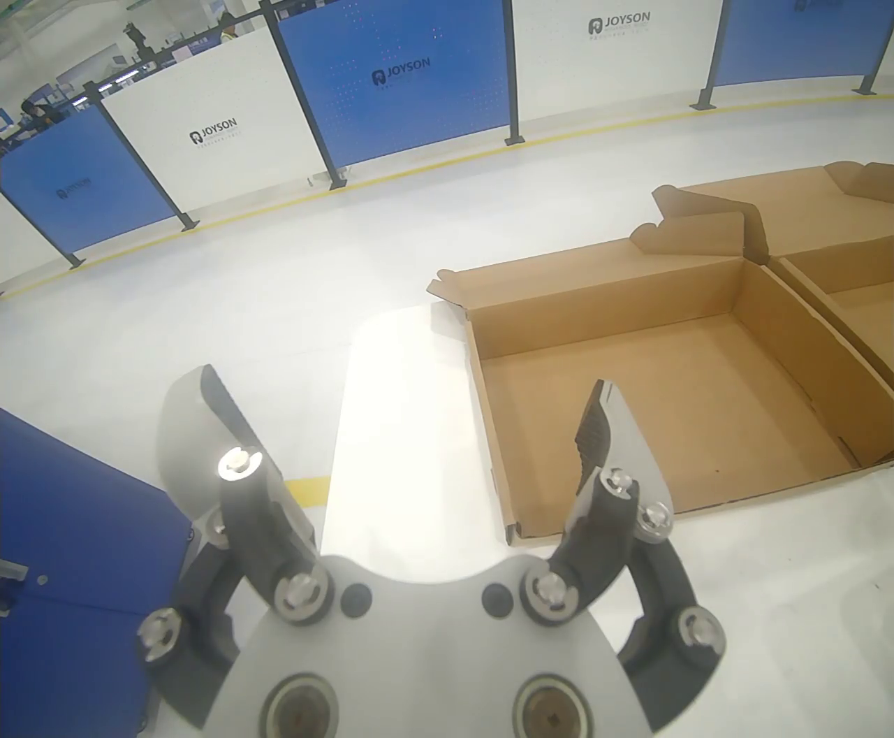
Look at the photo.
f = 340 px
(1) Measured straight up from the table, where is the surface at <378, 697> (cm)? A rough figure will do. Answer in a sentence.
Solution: Its height is 25 cm.
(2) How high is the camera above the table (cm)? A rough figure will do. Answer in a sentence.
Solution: The camera is at 31 cm.
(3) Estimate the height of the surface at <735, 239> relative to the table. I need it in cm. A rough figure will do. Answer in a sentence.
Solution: It's 7 cm up.
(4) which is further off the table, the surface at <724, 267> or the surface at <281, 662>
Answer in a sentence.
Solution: It's the surface at <281, 662>.
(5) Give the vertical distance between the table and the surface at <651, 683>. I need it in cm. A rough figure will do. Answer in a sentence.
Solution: It's 22 cm up.
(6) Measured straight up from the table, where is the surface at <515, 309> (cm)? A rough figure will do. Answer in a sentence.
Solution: It's 6 cm up.
